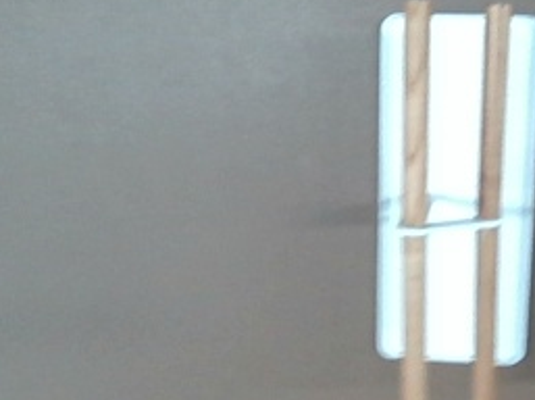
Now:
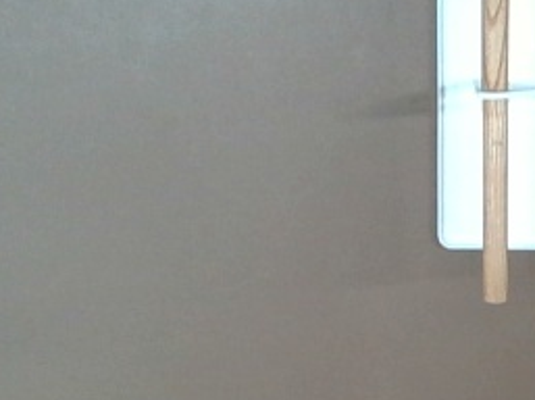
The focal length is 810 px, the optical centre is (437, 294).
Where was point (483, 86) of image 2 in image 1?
[403, 222]
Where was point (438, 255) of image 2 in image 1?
[376, 364]
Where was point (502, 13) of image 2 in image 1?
[421, 152]
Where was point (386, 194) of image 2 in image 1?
[329, 300]
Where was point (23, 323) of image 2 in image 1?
out of view
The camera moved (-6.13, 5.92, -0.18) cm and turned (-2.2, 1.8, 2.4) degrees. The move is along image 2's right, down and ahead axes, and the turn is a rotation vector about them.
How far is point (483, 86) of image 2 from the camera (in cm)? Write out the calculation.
In image 1: (403, 222)
Lens distortion: small
Corrected for the turn = (403, 222) rotated by (2.2, -1.8, -2.4) degrees = (374, 192)
Disparity in x = 374 - 483 = -109 px
Pixels from centre = 374 - 437 = -63 px
Depth = (focal length * move right - pixels from centre * move ahead) / disparity = (810 * (-6.13) - (-63) * (-0.18)) / (-109) = (-4965.3 - 11.34) / (-109) = -4976.64 / (-109) = 45.7 cm
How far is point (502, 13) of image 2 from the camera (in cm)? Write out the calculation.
In image 1: (421, 152)
Lens distortion: small
Corrected for the turn = (421, 152) rotated by (2.2, -1.8, -2.4) degrees = (389, 121)
Disparity in x = 389 - 502 = -113 px
Pixels from centre = 389 - 437 = -48 px
Depth = (focal length * move right - pixels from centre * move ahead) / disparity = (810 * (-6.13) - (-48) * (-0.18)) / (-113) = (-4965.3 - 8.64) / (-113) = -4973.94 / (-113) = 44.0 cm
